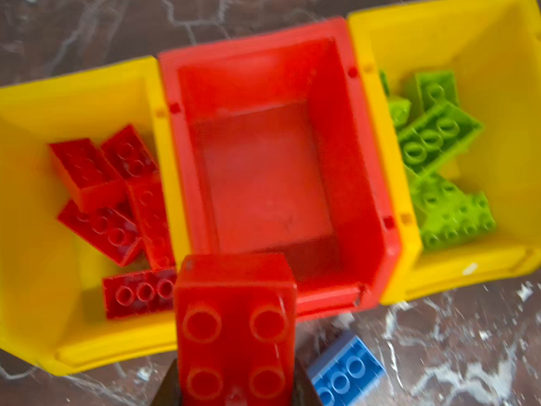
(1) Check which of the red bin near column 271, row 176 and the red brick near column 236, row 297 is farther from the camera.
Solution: the red bin
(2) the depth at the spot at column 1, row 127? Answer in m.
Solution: 0.159 metres
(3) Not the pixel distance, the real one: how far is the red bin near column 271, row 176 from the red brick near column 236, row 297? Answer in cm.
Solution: 18.2 centimetres
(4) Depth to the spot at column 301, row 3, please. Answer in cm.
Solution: 27.2 centimetres
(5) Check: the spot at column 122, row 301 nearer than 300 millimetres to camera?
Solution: yes
